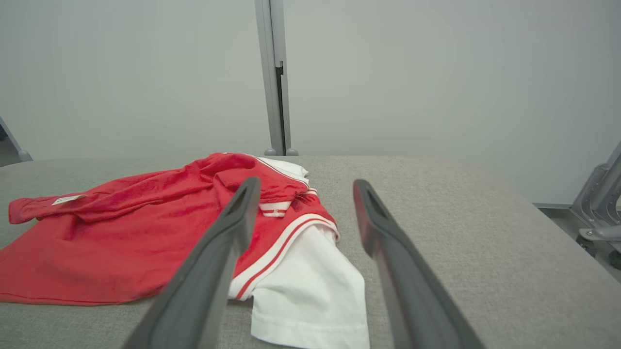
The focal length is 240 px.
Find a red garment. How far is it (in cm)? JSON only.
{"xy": [104, 250], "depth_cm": 24.1}
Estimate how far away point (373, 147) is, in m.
0.734
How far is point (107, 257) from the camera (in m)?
0.227
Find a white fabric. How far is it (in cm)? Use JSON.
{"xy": [309, 310], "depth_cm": 18.9}
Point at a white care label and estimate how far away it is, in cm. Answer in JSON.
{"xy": [61, 200], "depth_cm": 26.3}
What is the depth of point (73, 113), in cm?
74.3
